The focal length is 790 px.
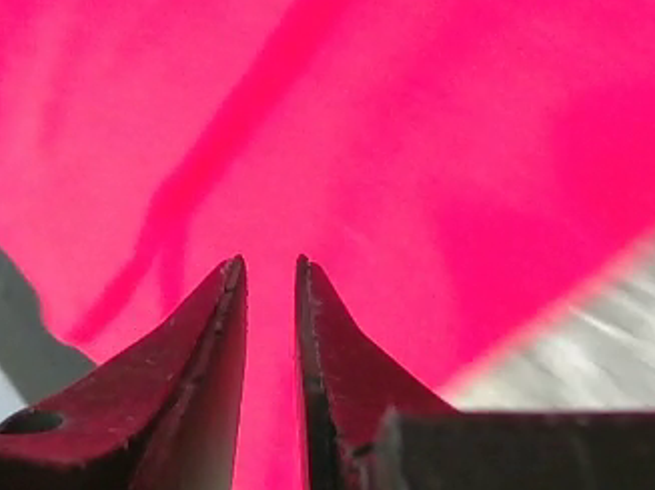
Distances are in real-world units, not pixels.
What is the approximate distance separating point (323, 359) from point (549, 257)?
14.0 cm

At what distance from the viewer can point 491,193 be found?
0.221m

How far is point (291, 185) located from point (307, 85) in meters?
0.035

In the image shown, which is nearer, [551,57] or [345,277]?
[551,57]

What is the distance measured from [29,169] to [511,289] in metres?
0.213

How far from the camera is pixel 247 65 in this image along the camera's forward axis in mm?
246

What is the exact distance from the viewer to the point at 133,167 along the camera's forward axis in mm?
298

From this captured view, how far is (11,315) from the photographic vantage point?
0.392 meters

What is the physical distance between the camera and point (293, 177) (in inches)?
10.03

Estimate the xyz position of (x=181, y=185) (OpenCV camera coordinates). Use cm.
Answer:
(-5.4, -2.2, 28.6)

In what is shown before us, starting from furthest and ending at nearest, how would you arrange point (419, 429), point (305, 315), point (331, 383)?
point (305, 315) → point (331, 383) → point (419, 429)

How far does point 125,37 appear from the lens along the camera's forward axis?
0.269 metres

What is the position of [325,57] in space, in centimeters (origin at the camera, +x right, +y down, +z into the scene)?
(-0.1, -5.6, 23.0)

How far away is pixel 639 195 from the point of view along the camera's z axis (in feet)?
0.660

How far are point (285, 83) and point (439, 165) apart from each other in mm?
56

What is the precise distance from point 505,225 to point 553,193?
0.70 inches

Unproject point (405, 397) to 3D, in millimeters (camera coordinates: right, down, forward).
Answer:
(8, 16, 87)

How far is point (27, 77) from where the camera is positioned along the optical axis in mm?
307

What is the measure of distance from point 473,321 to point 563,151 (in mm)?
65

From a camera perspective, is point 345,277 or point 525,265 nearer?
point 525,265

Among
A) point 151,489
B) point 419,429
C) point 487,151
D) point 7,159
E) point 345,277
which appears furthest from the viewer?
point 7,159

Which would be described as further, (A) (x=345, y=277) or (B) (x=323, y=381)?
(A) (x=345, y=277)

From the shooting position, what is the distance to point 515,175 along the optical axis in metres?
0.215
